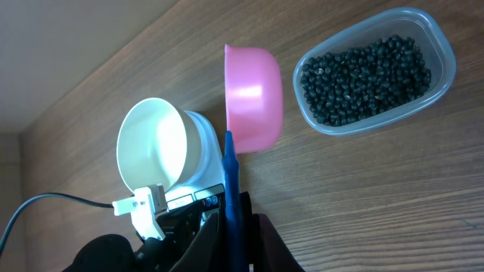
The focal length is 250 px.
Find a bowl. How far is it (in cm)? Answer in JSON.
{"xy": [404, 21], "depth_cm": 27.3}
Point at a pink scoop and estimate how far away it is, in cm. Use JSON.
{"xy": [252, 72], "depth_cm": 13.9}
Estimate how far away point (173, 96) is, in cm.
52.6
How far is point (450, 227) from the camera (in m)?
0.289
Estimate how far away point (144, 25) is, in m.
0.588
